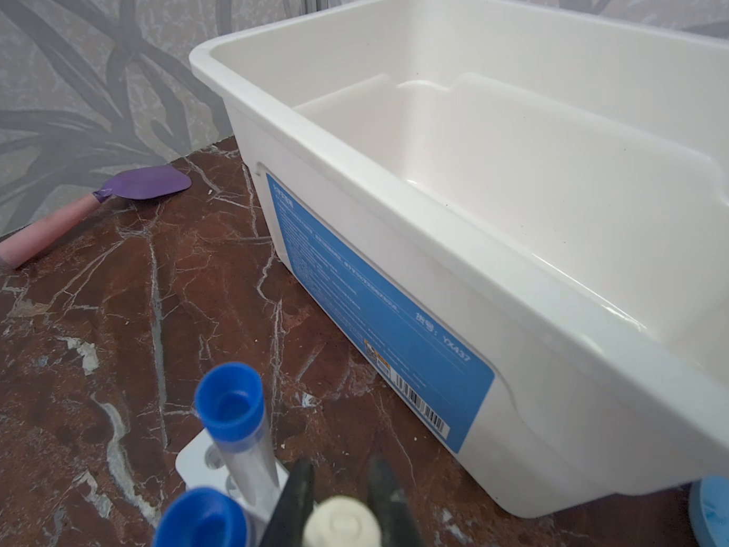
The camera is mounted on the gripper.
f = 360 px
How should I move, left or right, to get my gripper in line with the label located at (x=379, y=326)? Right
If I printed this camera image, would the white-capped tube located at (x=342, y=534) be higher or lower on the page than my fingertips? Lower
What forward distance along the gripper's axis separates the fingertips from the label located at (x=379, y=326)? 4.3 in
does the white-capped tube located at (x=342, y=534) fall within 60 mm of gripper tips Yes
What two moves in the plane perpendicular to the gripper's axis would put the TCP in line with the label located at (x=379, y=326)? 1.1 in right, 1.2 in down
